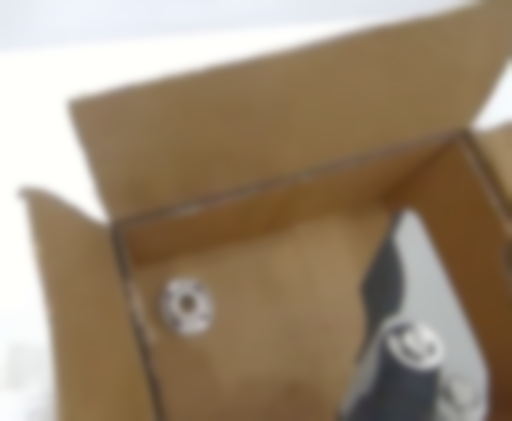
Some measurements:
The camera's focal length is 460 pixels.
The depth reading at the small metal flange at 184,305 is 47.2 cm.
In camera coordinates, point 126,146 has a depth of 27.3 cm.
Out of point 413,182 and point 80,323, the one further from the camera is point 413,182.
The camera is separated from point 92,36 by 126.1 cm.
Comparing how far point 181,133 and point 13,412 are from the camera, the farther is point 13,412.
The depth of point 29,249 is 46.3 cm.
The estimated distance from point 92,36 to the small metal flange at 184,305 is 107.7 cm.
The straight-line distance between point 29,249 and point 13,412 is 16.5 cm.
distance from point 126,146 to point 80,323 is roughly 11.2 cm
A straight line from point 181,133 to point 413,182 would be 28.2 cm long.
